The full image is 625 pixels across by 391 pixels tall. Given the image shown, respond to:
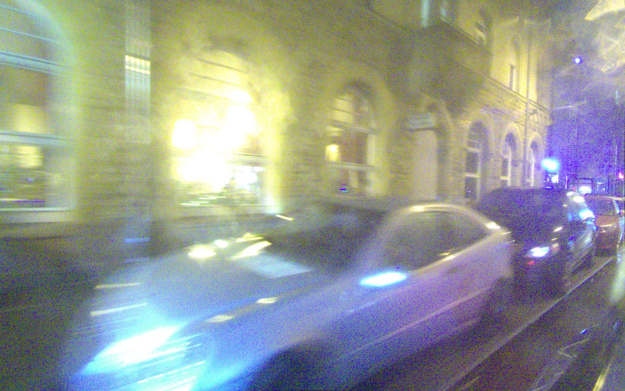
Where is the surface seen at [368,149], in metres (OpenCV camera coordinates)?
(1.62, -1.09, 8.70)

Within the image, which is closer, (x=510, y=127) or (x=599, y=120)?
(x=510, y=127)

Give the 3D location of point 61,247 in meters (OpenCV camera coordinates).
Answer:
(-3.12, 0.68, 4.09)

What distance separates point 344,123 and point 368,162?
4.84 ft

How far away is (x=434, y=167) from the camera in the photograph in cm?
1041

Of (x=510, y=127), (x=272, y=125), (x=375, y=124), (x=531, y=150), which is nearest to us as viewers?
(x=272, y=125)

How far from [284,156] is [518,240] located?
13.6 feet

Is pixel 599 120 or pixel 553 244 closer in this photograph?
pixel 553 244

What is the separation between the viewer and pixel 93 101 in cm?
430

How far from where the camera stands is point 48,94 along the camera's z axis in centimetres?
450

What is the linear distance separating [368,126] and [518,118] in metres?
9.56

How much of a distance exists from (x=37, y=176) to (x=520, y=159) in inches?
663

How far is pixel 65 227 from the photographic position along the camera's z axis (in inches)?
166

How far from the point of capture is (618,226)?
26.7ft

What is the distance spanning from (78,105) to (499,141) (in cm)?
1373

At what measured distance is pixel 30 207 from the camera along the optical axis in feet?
13.8

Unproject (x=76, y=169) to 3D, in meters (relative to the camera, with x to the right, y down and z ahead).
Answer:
(-3.04, -0.28, 4.24)

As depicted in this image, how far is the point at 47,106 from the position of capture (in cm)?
438

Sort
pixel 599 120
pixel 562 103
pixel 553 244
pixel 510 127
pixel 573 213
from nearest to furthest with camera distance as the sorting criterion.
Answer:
1. pixel 553 244
2. pixel 573 213
3. pixel 510 127
4. pixel 562 103
5. pixel 599 120

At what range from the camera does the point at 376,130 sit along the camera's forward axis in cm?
845

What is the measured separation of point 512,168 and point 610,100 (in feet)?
127

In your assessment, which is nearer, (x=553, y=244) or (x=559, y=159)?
(x=553, y=244)

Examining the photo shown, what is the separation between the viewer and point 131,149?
4.58 metres
